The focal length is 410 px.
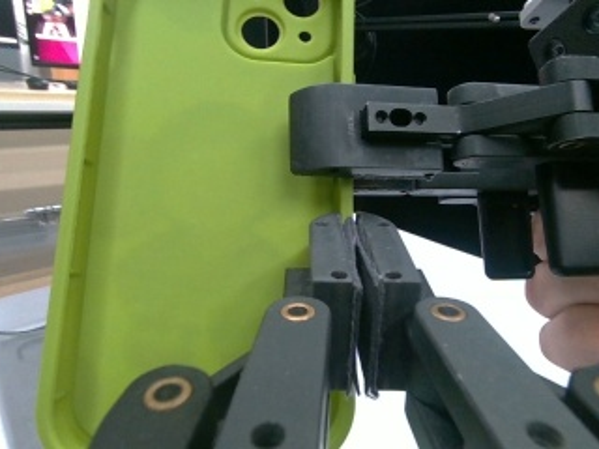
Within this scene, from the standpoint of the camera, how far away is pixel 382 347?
0.080 m

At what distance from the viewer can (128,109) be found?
160 millimetres

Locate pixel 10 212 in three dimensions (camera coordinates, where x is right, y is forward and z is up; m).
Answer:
(-0.888, 1.257, 0.037)

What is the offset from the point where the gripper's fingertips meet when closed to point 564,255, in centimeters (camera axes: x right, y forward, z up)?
(6.5, 0.2, -0.1)

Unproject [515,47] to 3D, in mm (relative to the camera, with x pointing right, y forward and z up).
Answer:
(611, 1128, 500)

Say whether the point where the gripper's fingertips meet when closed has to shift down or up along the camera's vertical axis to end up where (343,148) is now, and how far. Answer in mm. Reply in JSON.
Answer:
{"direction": "up", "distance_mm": 29}

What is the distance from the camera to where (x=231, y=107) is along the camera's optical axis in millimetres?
164

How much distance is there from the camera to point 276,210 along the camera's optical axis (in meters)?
0.157

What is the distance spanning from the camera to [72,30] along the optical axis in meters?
1.513

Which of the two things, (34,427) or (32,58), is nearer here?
(34,427)

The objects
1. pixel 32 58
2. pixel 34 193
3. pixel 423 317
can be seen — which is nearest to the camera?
pixel 423 317

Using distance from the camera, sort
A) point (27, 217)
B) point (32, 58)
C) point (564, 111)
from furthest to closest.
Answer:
point (32, 58)
point (27, 217)
point (564, 111)

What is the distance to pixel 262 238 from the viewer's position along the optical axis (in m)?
0.153

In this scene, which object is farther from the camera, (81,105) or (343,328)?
(81,105)

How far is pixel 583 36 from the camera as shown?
158 mm

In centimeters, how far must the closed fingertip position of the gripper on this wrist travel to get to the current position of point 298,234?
4.3

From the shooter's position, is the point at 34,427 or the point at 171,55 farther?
the point at 34,427

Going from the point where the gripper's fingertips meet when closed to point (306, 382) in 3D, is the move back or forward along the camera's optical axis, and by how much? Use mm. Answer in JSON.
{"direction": "back", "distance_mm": 58}

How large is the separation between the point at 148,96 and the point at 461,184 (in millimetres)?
125

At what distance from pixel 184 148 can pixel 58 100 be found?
129.8cm

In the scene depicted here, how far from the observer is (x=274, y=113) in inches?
6.46

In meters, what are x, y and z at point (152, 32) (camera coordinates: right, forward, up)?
(-0.060, 0.165, 0.078)

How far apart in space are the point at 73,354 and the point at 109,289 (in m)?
0.023

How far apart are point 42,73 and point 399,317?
1.830 meters

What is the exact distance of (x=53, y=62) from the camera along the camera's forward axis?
1.522m

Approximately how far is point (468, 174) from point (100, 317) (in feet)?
0.453

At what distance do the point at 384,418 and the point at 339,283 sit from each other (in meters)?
0.232
